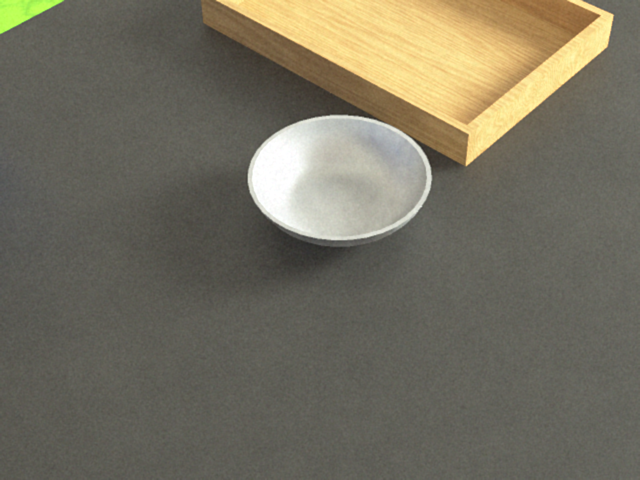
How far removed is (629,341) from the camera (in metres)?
0.71

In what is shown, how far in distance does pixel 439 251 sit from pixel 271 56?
231mm

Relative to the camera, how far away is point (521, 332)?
2.343 feet

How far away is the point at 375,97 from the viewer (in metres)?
0.84

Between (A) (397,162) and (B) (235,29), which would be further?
(B) (235,29)

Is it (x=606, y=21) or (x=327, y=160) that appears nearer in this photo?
(x=327, y=160)

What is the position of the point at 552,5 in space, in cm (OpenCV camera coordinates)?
(17.9, -18.0, 91.6)

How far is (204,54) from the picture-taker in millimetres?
910

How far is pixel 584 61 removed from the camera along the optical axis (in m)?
0.89

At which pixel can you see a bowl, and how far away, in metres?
[339, 180], 0.804 metres

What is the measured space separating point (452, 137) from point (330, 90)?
11.2cm

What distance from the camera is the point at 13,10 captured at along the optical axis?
2.02m

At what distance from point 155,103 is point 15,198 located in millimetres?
130

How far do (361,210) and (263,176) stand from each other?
0.07 m

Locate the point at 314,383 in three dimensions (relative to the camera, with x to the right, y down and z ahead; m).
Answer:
(-0.003, 0.083, 0.690)

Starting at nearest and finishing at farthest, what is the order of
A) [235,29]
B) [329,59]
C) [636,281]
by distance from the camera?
[636,281], [329,59], [235,29]

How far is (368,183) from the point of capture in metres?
0.80

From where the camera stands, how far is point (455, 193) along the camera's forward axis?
31.46 inches
